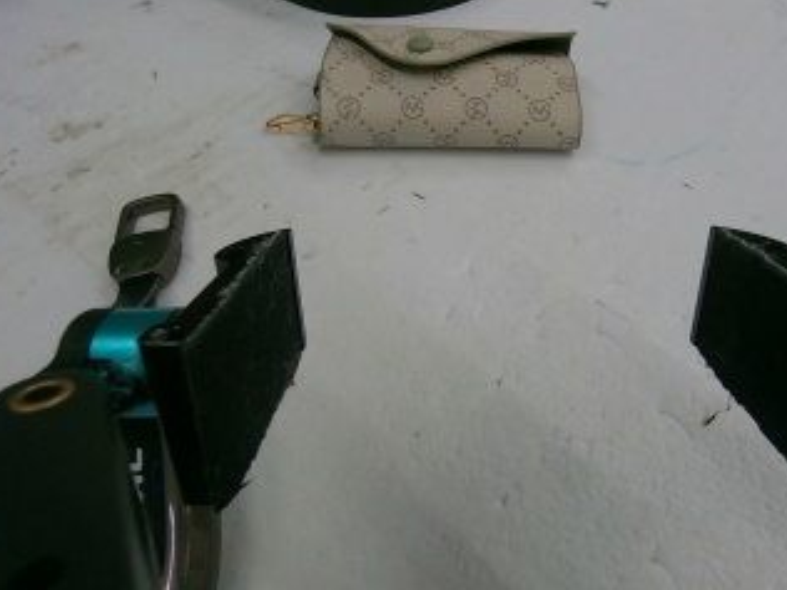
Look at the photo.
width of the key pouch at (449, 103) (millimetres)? Roughly 51 millimetres.
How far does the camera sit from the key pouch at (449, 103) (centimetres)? Roughly 20.6 centimetres.
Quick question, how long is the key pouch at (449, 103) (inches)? Roughly 4.0 inches.
